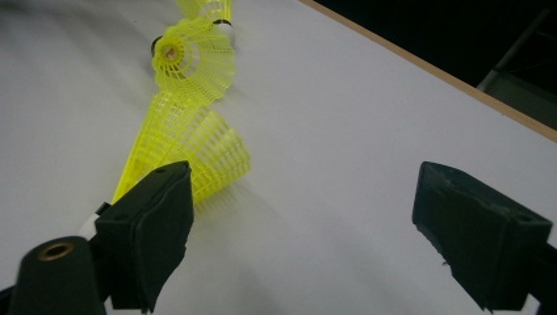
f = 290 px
1. Pixel (361, 19) vs pixel (174, 38): is the first one nearer the camera?
A) No
B) Yes
A) No
2. So how far away from us is pixel (191, 32) in this picture?
A) 4.9 inches
B) 14.5 inches
C) 8.5 inches
C) 8.5 inches
3. Distance of pixel (361, 19) relative to pixel (393, 28)?
A) 6.4 inches
B) 11.2 inches
C) 19.5 inches
D) 3.7 inches
A) 6.4 inches
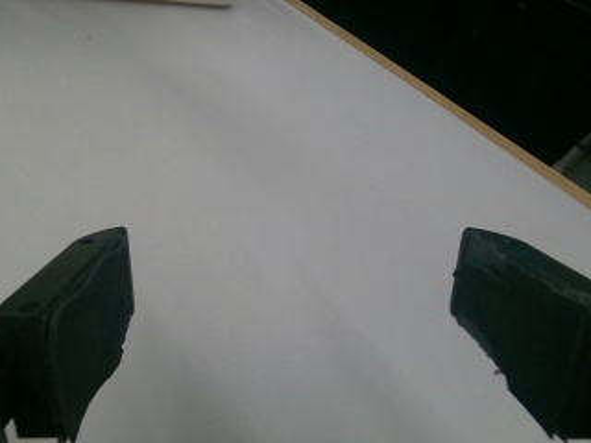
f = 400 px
4. Pixel (514, 104) vs pixel (104, 102): is the first one nearer the camera?
A) No
B) Yes
A) No
5. So how far away from us is pixel (48, 111) in this picture?
A) 8.1 inches
B) 13.4 inches
A) 8.1 inches
6. Distance of pixel (257, 141) relative to pixel (398, 143)?
A) 37.4 inches
B) 4.9 inches
C) 19.0 inches
D) 9.7 inches
B) 4.9 inches
